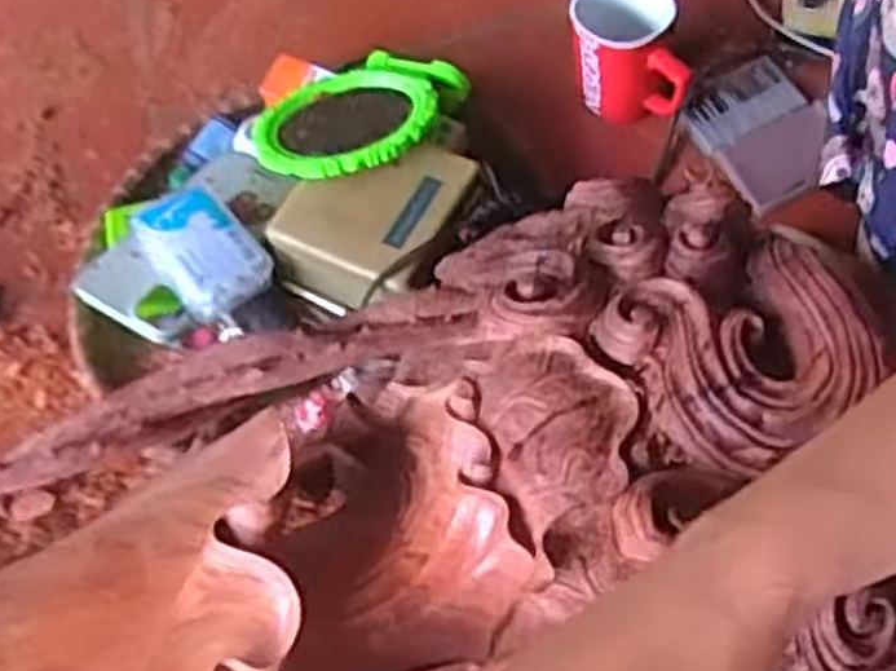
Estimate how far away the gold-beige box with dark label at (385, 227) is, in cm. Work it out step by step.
Endpoints: (264, 236), (480, 169)
Actual size ≈ 15.7 cm
Size in pixels = √((480 − 264)² + (236 − 169)²) = 226 px
Focal length ≈ 1030 px
Distance = focal length × actual size / size in pixels = 1030 × 15.7 / 226 = 71.6 cm
